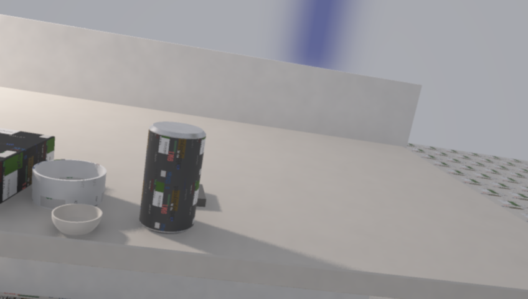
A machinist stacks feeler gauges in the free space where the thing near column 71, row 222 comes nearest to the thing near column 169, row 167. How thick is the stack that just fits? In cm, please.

Around 4.4 centimetres

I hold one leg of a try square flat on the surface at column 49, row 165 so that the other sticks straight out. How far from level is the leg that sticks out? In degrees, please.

Around 0 deg

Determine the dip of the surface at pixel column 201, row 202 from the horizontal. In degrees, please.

Around 90 deg

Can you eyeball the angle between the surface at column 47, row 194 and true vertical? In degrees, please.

Around 2 deg

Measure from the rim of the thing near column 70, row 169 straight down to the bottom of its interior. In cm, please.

Around 3.4 centimetres

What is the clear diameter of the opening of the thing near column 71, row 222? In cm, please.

Around 4.9 centimetres

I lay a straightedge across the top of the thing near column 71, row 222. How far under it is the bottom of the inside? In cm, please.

Around 1.4 centimetres

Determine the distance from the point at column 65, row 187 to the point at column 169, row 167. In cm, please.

Around 13.5 centimetres

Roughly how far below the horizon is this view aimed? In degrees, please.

Around 13 deg

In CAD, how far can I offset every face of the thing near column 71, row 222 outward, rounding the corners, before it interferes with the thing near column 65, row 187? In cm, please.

Around 2.1 centimetres

